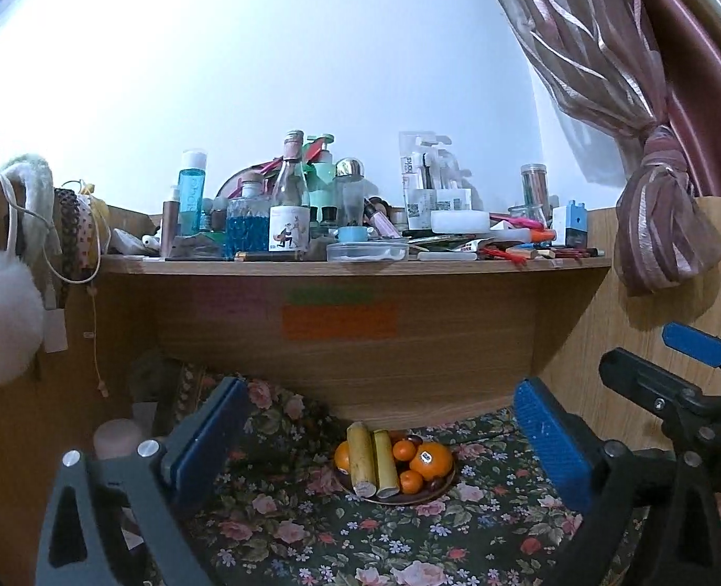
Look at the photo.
Query: What distance is there between the floral cloth at pixel column 330, row 542 and the brown plate at pixel column 437, row 492 in centimetres? Reply in plain English.
Result: distance from the floral cloth at pixel column 330, row 542 to the brown plate at pixel column 437, row 492 is roughly 16.4 cm
Query: Measure how much further back the brown plate at pixel column 437, row 492 is relative to the floral cloth at pixel column 330, row 542. (Unit: centimetres) Reply in plain English.
Result: Along the viewing axis, the brown plate at pixel column 437, row 492 lies beyond the floral cloth at pixel column 330, row 542 by 7.5 cm.
Query: Please report the distance between the lens and the surface at column 494, row 97. (Unit: centimetres) Reply in plain English.
Result: In this image, the depth of the surface at column 494, row 97 is roughly 57.2 cm.
Query: Would the surface at column 452, row 341 be more than 30 cm from the camera in this shot?
Result: Yes.
Query: How much distance separates the camera from the surface at column 584, row 246 in centimetres? Reply in plain English.
Result: The depth at the surface at column 584, row 246 is 44.8 cm.
Query: Assess if the surface at column 593, row 383 is at a larger distance from the camera than the surface at column 482, row 197.
Result: No.
Query: Where along the depth axis is the surface at column 309, row 22, counting from the camera in centimetres? Reply in plain English.
Result: The surface at column 309, row 22 lies at roughly 50.4 cm from the camera.
Query: Depth reading at the surface at column 318, row 293 in centimetres? Reply in plain English.
Result: Relative to the camera, the surface at column 318, row 293 sits at a depth of 55.4 cm.
